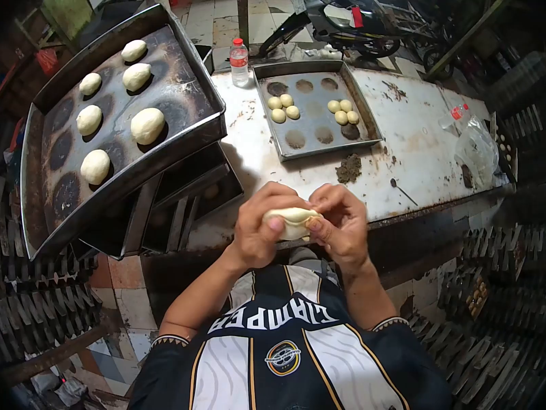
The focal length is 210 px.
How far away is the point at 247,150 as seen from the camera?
0.703m

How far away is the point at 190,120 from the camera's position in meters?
0.272

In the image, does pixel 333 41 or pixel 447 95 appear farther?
pixel 333 41

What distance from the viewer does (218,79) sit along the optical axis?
736 millimetres

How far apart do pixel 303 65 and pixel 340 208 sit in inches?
30.09

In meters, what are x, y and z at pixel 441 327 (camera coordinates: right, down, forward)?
(1.328, 0.968, 1.030)

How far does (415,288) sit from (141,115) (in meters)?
2.344

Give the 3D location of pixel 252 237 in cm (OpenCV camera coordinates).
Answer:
(-2.5, 4.1, 26.0)

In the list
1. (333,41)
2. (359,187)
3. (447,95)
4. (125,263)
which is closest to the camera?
(359,187)

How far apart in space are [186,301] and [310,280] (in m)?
0.261

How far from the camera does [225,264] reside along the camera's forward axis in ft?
1.017

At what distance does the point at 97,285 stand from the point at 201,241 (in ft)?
6.384

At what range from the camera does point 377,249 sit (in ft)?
5.567

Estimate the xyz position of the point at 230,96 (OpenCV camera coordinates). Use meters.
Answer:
(-0.168, -0.422, 0.726)

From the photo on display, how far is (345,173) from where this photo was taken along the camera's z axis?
2.341 ft

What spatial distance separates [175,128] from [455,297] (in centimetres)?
239.3

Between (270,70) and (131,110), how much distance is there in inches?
24.91

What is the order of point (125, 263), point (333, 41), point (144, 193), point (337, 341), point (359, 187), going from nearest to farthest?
1. point (337, 341)
2. point (144, 193)
3. point (359, 187)
4. point (125, 263)
5. point (333, 41)

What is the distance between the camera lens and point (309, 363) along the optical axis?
0.639 feet

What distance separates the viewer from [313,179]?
72.3 centimetres

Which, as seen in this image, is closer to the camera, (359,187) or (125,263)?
(359,187)

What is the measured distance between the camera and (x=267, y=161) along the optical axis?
0.713m
